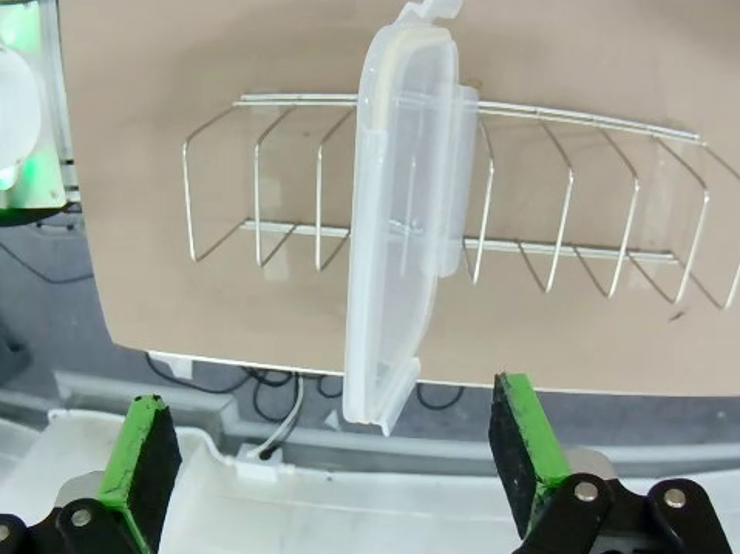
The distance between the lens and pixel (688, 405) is 149 cm.
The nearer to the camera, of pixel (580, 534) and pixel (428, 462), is pixel (580, 534).
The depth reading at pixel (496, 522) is 147 cm.
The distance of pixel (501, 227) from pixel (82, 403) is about 192 cm.
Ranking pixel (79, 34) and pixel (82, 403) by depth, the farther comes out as pixel (82, 403).
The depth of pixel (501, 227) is 37 cm.
